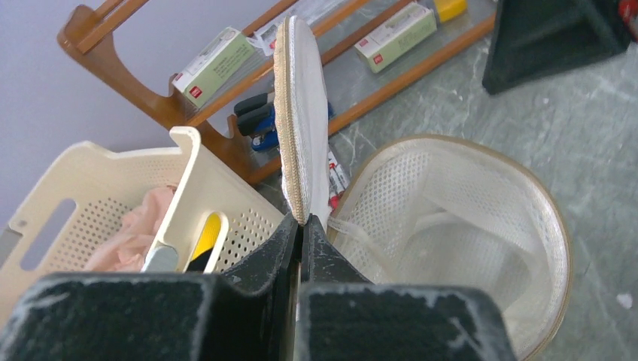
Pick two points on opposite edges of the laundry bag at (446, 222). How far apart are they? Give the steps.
True size: about 15.9 cm
Opposite edges: (356, 175), (569, 287)
Apparent size = sqrt((569 - 356)^2 + (287 - 175)^2) = 241 px
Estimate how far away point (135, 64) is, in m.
0.54
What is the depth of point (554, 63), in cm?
17.3
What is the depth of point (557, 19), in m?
0.16
